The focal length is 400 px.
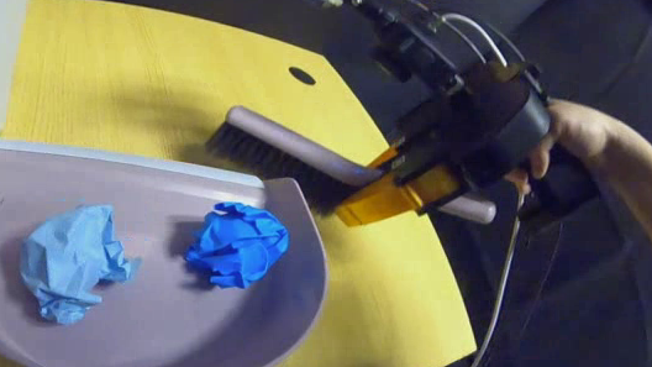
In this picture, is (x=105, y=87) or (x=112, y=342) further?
(x=105, y=87)

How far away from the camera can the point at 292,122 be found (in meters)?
0.46

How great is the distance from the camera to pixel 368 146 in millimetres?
550

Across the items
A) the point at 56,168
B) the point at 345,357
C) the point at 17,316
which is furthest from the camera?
the point at 345,357

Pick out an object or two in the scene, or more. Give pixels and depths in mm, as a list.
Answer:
- dustpan [119, 325]: 125 mm

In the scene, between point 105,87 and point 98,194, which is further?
point 105,87

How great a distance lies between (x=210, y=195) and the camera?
18.6 centimetres

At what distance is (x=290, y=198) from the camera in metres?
0.20

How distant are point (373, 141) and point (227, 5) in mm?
295

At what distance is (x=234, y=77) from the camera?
452mm

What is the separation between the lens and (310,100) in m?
0.53

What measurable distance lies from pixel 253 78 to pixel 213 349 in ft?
1.33

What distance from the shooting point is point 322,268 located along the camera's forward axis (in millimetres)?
169

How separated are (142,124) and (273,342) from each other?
25.2cm

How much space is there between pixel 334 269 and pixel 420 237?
0.19 meters

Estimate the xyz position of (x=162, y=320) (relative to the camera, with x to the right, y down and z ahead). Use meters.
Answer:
(-0.062, 0.062, 0.137)

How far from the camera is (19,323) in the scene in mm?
100

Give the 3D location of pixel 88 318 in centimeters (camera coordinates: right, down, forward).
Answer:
(-8.6, 5.7, 11.9)
